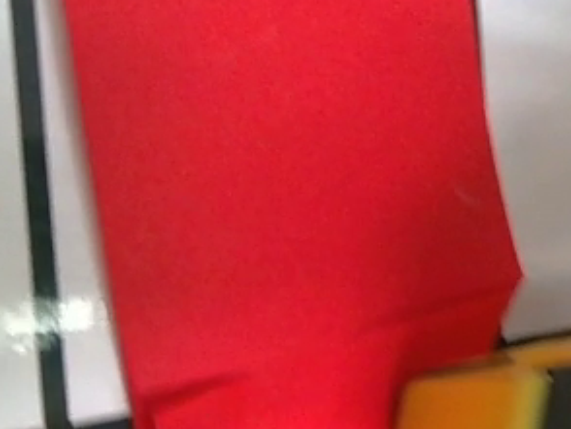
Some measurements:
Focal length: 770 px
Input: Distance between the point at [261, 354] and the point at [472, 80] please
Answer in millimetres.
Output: 82 mm.
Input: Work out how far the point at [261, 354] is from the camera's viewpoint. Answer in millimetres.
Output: 143 mm.
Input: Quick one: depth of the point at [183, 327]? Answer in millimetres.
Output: 136 mm.
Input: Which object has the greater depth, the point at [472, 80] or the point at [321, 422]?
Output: The point at [472, 80].
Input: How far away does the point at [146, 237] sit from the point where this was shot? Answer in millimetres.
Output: 134 mm.
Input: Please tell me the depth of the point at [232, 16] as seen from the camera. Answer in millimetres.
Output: 146 mm.
